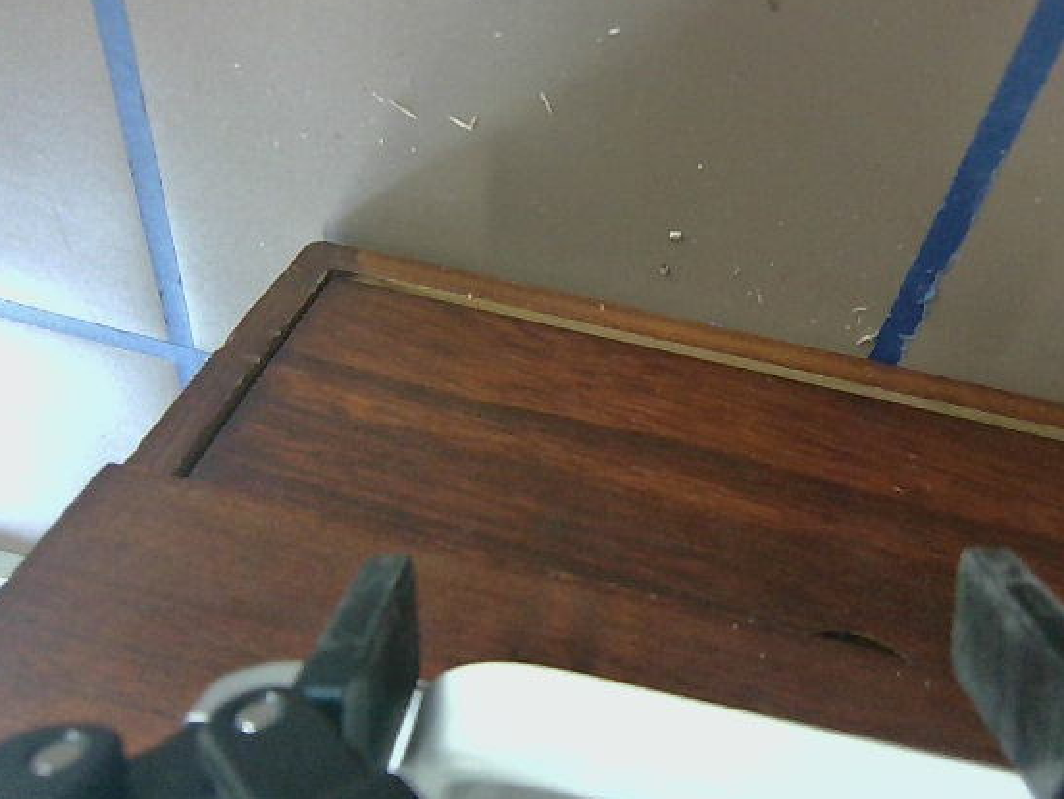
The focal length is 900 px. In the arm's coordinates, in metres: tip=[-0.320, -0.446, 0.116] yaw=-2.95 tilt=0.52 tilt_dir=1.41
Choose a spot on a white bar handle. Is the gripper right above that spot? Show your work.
White bar handle: pixel (626, 728)
Going straight down, the gripper lands at: (749, 205)
Error right in the picture: about -0.009 m
Error up in the picture: about -0.042 m
Picture right, in the arm's axes = (cos(yaw), sin(yaw)) = (cos(-2.95), sin(-2.95)) = (-0.982, -0.190)
Picture up, in the arm's axes = (-sin(yaw), cos(yaw)) = (0.190, -0.982)
Move = error right * picture right + error up * picture up = -0.009 * (-0.982, -0.190) + (-0.042) * (0.190, -0.982) = (0.001, 0.043) m
New position = tip + move = (-0.320, -0.446) + (0.001, 0.043) = (-0.319, -0.403) m
Length of the move = sqrt(0.001^2 + 0.043^2) = 0.043 m
Lined up (within 0.02 m)? 0.043 >= 0.02, so no
